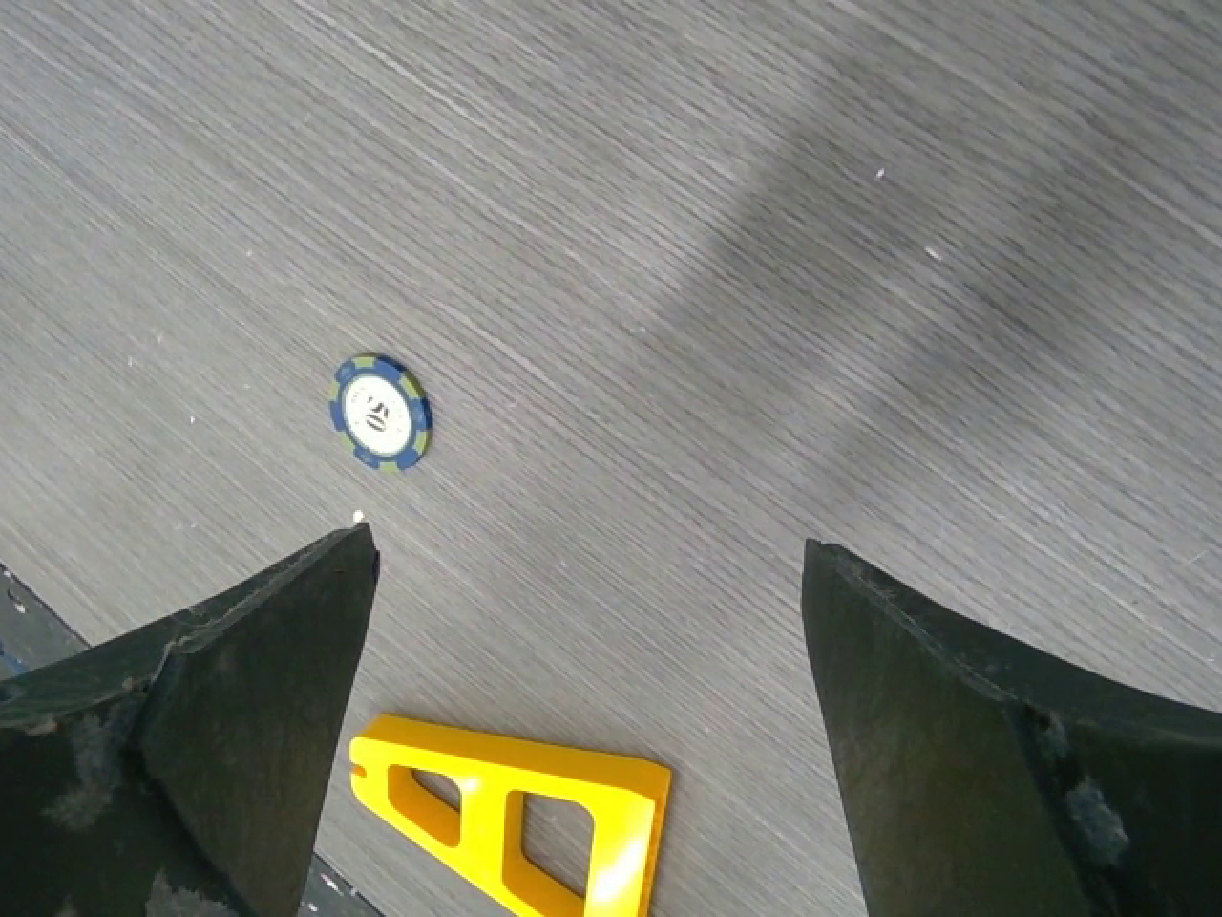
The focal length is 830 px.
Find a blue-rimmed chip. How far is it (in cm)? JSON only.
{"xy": [379, 400], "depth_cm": 26.9}
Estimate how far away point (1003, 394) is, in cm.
19.2
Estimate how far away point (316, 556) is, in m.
0.128
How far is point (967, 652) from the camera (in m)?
0.093
